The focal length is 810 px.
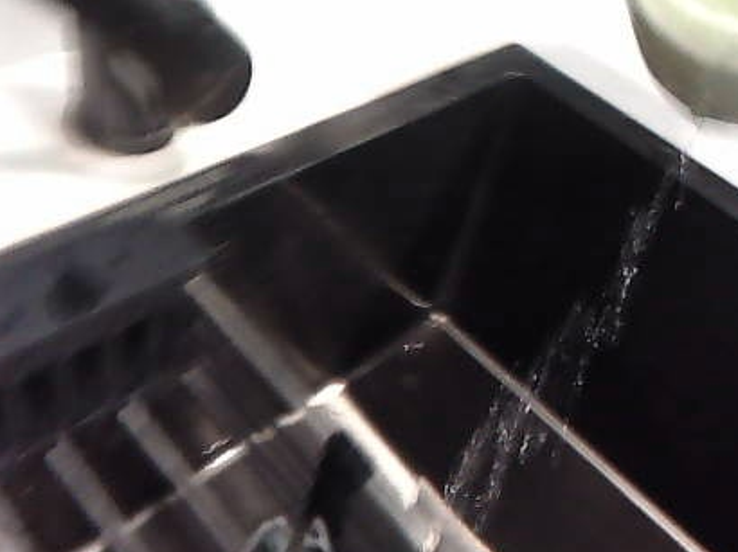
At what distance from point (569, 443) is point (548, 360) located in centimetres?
5.6

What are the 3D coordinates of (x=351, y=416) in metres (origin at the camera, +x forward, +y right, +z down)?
(0.528, -0.011, 0.089)

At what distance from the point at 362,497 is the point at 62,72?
249 millimetres

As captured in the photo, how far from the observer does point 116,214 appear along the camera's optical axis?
1.092 ft

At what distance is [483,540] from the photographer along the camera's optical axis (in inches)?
19.28

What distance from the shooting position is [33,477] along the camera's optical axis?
331 millimetres

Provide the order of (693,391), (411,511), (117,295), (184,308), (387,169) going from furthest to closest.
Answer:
(693,391), (387,169), (184,308), (117,295), (411,511)

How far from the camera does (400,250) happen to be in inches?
19.44

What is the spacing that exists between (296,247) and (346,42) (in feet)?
0.42

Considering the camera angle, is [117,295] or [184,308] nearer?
[117,295]

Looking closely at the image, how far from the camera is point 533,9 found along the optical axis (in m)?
0.52

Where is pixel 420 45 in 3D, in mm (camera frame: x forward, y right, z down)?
(469, 30, -134)

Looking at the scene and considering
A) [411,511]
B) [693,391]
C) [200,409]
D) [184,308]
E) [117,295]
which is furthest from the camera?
[693,391]

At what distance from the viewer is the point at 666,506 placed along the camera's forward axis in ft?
1.68

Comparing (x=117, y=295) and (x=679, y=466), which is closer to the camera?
(x=117, y=295)

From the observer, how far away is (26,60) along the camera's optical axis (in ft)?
1.27

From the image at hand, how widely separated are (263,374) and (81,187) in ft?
0.38

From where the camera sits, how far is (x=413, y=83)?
43.6cm

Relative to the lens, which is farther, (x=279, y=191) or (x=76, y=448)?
(x=279, y=191)

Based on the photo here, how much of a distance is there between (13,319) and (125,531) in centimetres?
9.4

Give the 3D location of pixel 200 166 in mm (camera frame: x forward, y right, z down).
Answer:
(366, -76, -49)

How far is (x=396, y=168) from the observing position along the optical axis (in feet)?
1.42

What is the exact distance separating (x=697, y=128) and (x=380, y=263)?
7.76 inches
